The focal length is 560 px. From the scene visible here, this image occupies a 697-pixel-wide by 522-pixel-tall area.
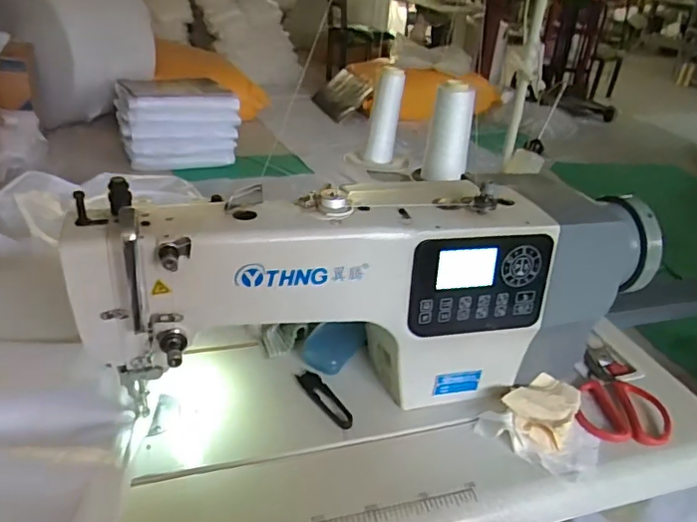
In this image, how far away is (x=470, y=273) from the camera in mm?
549

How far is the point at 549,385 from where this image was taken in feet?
2.20

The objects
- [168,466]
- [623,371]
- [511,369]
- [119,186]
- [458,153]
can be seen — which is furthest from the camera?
[458,153]

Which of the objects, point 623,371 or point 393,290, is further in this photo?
point 623,371

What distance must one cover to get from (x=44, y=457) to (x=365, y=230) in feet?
1.21

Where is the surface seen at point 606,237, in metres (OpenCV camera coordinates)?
(0.283, -0.026, 0.613)

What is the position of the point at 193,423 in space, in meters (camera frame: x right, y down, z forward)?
(-0.163, 0.172, 0.591)

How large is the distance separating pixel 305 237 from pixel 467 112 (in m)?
0.52

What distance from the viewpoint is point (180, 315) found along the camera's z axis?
50.0 centimetres

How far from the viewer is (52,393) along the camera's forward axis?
1.962 ft

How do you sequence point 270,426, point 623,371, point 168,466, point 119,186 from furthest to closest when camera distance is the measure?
point 623,371 > point 270,426 > point 168,466 > point 119,186

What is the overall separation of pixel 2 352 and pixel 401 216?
0.49 metres

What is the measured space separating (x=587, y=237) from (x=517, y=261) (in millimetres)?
117

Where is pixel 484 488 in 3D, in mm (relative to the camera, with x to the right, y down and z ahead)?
(133, 224, 551)

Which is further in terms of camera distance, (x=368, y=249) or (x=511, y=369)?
(x=511, y=369)

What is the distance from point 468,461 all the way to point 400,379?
108 mm

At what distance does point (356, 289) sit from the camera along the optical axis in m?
0.54

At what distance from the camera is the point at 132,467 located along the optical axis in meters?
0.53

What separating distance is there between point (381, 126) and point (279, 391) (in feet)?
1.82

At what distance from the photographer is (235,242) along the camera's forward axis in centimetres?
47.9

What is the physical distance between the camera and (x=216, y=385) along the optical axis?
640 millimetres

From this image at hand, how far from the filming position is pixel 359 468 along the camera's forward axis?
547 millimetres
